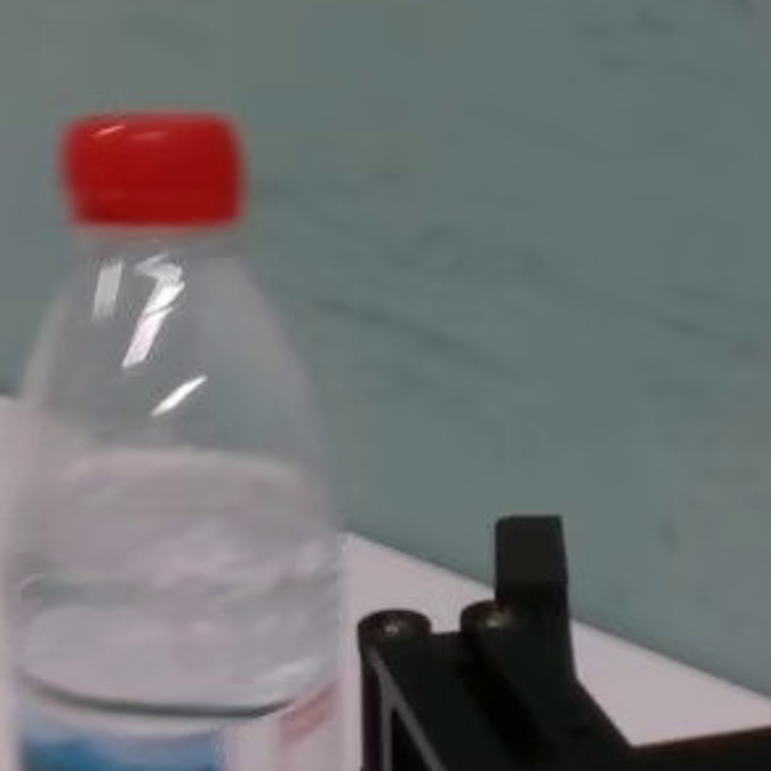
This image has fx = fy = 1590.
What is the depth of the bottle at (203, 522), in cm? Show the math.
True size ≈ 5.9 cm
Edges: (8, 524), (332, 521)
Size in the image = √((332 − 8)² + (524 − 521)²) = 324 px
Depth = focal length × true size / size in the image = 1590 × 5.9 / 324 = 29.0 cm
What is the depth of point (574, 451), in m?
0.61
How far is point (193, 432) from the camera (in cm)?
28.6
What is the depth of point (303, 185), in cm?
68.9
